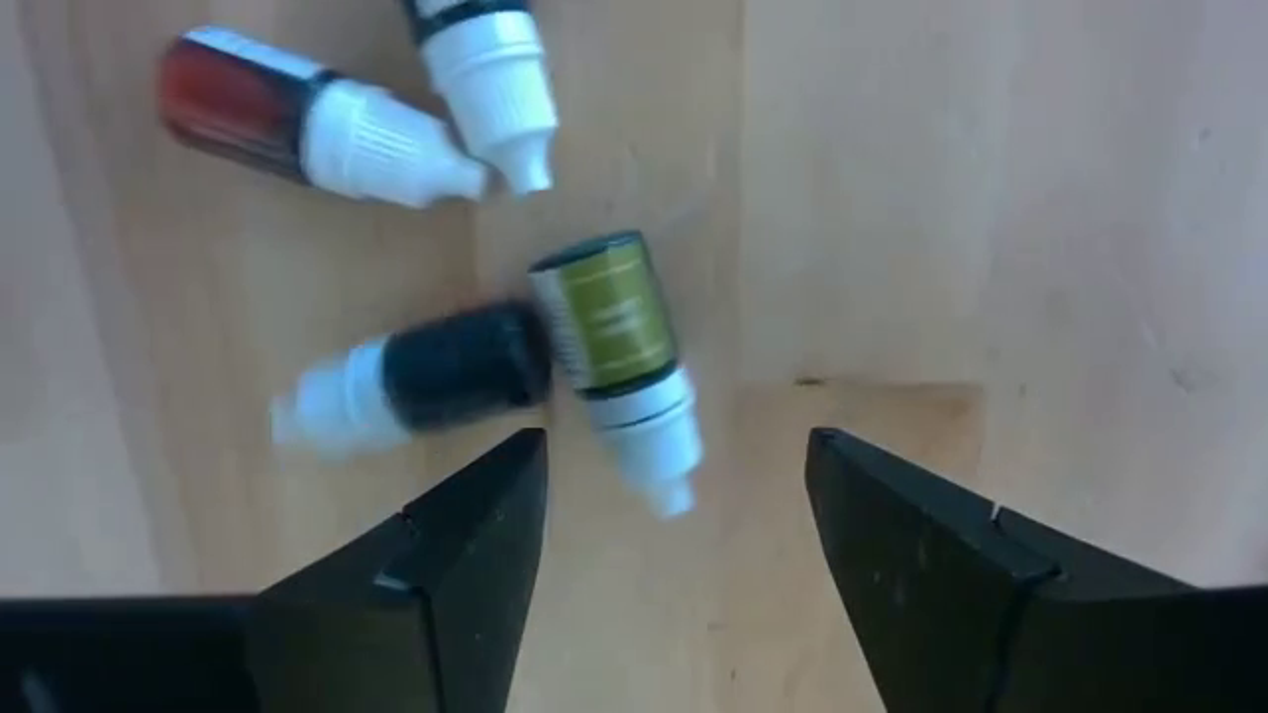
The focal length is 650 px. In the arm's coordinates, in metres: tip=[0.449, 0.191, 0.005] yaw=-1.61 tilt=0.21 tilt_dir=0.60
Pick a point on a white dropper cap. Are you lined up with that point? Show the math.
White dropper cap: at (646, 422)
Going straight down, the gripper lands at: (694, 463)
Offset right in the image ≈ -0.008 m
Offset up in the image ≈ 0.009 m
Image right, in the arm's axes = (cos(yaw), sin(yaw)) = (cos(-1.61), sin(-1.61)) = (-0.039, -0.999)
Image up, in the arm's axes = (-sin(yaw), cos(yaw)) = (0.999, -0.039)
Move = offset right * image right + offset up * image up = -0.008 * (-0.039, -0.999) + 0.009 * (0.999, -0.039) = (0.009, 0.008) m
Target = tip + move = (0.449, 0.191) + (0.009, 0.008) = (0.458, 0.199) m
Distance to move = sqrt(0.009^2 + 0.008^2) = 0.012 m
Lined up (within 0.02 m)? 0.012 < 0.02, so yes
